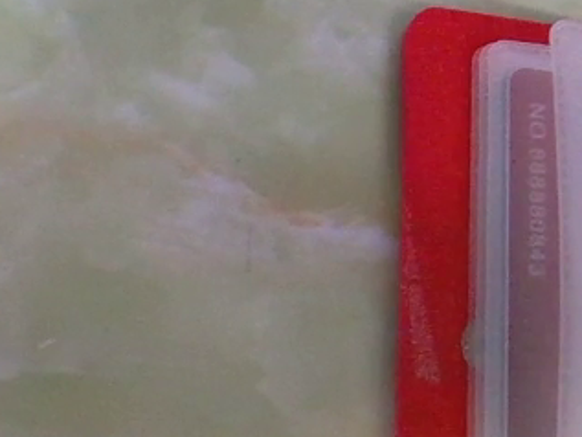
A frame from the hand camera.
The range from the camera to the sleeved grey card at [529, 384] is 12 cm.
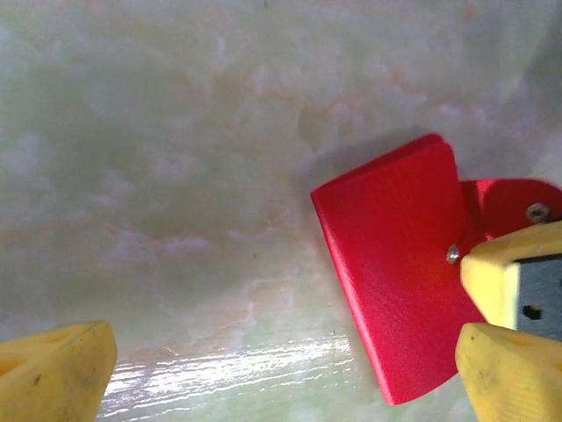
The range from the camera to the table at [176, 176] is 14 cm.
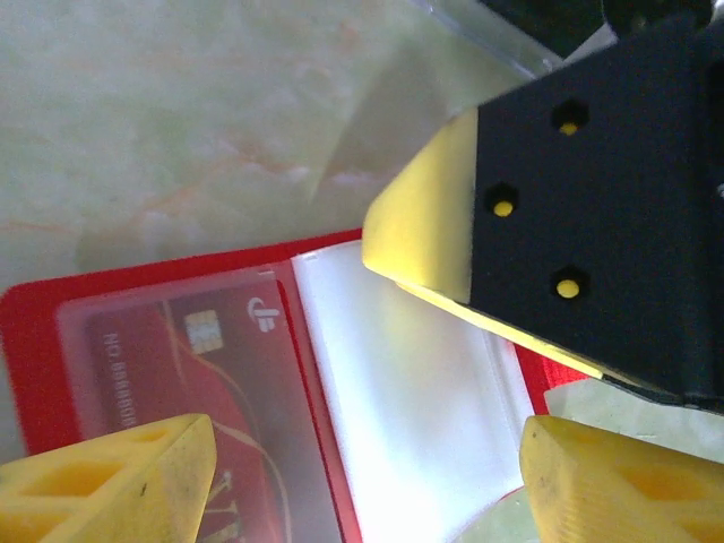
The range from the camera to the holder at [34, 328] is 11 cm.
